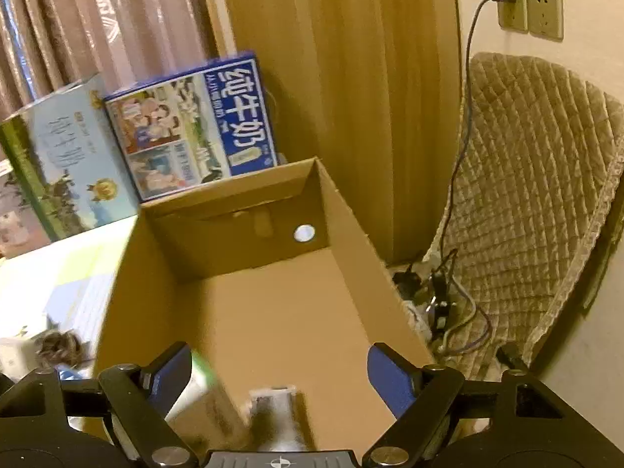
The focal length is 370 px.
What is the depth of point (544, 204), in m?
0.509
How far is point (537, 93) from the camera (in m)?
0.464
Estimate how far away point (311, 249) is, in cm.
48.2
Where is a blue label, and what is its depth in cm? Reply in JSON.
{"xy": [235, 87], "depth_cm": 58.1}
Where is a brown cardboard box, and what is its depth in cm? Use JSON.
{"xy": [212, 271], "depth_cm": 48.0}
